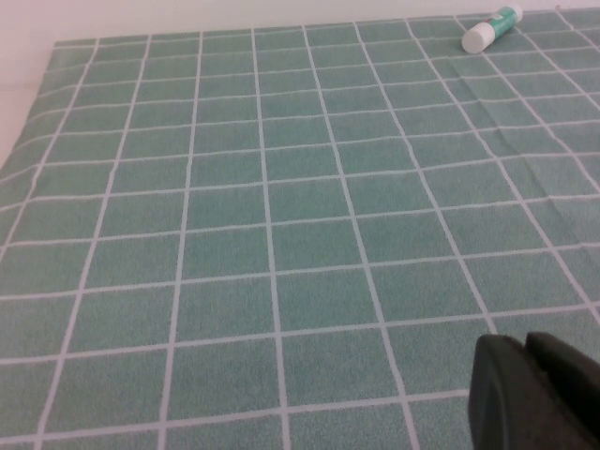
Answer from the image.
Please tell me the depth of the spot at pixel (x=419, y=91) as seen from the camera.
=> about 17.3 inches
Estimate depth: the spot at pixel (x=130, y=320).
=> about 10.6 inches
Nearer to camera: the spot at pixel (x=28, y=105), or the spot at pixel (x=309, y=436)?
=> the spot at pixel (x=309, y=436)
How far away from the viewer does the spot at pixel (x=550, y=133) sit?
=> about 15.0 inches
